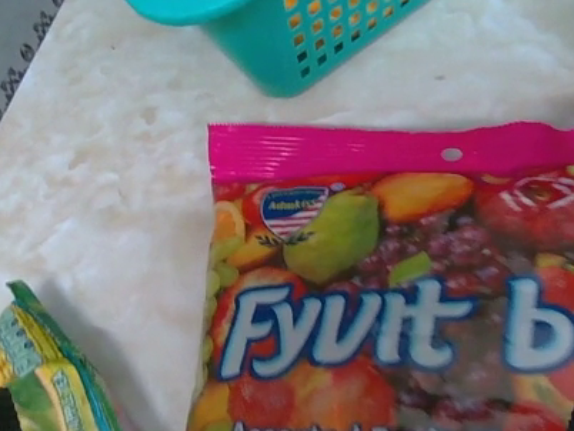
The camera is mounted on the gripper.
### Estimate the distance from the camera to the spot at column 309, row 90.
11.8in

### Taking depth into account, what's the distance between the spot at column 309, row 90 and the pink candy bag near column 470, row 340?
6.8in

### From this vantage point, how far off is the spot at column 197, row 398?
7.9in

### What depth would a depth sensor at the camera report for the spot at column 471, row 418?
6.2in

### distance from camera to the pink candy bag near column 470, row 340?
6.7in

